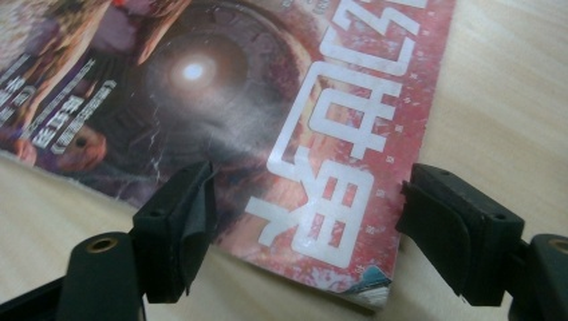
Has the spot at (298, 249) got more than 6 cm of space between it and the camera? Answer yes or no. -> Yes.
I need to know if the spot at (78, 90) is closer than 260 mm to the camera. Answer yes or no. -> Yes.
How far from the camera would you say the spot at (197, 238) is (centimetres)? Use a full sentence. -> Relative to the camera, the spot at (197, 238) sits at a depth of 7.3 cm.
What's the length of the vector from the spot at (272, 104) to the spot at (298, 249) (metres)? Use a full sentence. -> The distance separating the spot at (272, 104) and the spot at (298, 249) is roughly 0.054 m.
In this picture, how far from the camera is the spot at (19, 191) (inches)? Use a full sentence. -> The z-distance from the camera to the spot at (19, 191) is 4.1 in.
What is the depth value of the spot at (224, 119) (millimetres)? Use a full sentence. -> The spot at (224, 119) is at a depth of 110 mm.
